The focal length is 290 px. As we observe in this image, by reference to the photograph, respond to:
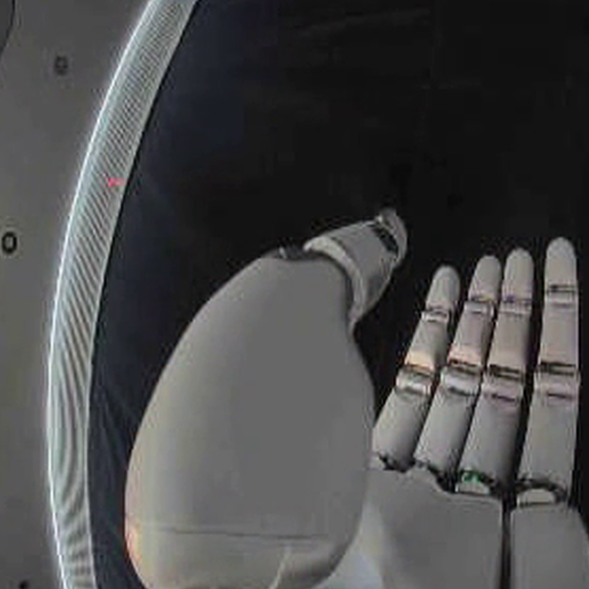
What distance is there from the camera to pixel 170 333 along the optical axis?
0.916m

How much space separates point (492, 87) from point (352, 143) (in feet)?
1.008

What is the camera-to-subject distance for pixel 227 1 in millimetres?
1034

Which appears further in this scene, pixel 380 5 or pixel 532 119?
pixel 380 5

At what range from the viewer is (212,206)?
2.749 feet

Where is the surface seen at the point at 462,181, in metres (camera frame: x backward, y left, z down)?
(-0.437, -0.296, -0.168)

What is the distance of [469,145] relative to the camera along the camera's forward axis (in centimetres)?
42.9

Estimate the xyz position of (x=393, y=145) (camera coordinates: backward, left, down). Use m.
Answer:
(-0.524, -0.191, -0.245)

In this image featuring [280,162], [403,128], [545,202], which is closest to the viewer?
[545,202]

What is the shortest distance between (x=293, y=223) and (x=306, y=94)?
0.286 metres

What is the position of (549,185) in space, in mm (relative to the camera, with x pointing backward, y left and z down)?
(-355, -440, -162)

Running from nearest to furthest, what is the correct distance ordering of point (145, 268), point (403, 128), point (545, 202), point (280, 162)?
1. point (545, 202)
2. point (403, 128)
3. point (280, 162)
4. point (145, 268)

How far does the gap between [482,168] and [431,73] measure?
213mm

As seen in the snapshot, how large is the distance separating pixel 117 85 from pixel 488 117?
60.84 inches

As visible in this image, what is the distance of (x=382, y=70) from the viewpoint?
0.556 meters

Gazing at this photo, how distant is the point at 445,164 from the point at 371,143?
0.538 ft

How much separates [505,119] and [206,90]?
991 millimetres

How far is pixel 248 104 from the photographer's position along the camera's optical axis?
0.805 meters

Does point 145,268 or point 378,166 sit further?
point 145,268

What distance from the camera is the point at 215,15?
42.11 inches

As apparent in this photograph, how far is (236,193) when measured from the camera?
78.0 cm

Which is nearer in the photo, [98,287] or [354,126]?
[354,126]

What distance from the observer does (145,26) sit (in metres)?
1.121
